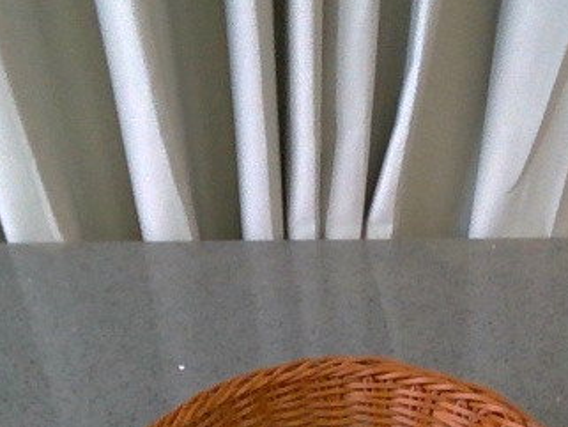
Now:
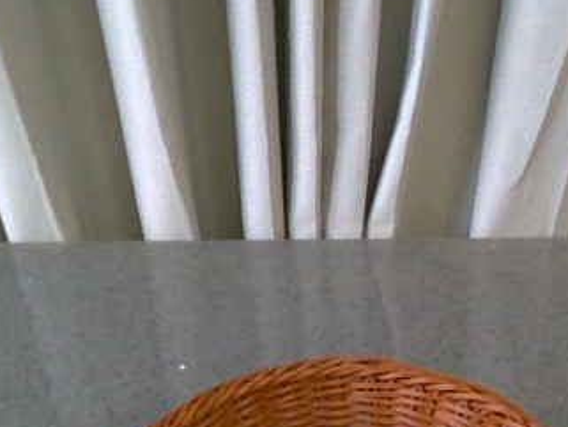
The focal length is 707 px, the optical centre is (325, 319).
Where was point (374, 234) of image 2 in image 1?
[372, 235]
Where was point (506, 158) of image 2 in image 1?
[505, 159]
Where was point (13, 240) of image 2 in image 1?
[12, 240]
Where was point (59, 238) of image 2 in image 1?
[58, 239]
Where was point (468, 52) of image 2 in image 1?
[466, 53]
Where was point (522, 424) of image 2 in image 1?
[521, 423]
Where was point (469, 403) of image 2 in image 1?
[468, 402]
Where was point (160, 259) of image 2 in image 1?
[159, 260]
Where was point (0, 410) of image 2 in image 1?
[0, 410]
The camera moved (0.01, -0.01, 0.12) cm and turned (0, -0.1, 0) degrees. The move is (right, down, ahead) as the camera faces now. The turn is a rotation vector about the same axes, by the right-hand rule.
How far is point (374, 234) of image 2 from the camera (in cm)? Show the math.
Match in image 1: (372, 235)
Lens distortion: small
With the camera's turn undone = (372, 235) rotated by (0, 0.1, 0) degrees = (373, 235)
Parallax in x = 373 - 374 = -1 px, too small to triangulate
Estimated depth: about 66.6 cm
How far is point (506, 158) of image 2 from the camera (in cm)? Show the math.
Match in image 1: (505, 159)
Lens distortion: small
With the camera's turn undone = (505, 159) rotated by (0, 0.1, 0) degrees = (506, 159)
Parallax in y = 159 - 158 = 1 px, too small to triangulate
Estimated depth: about 61.0 cm
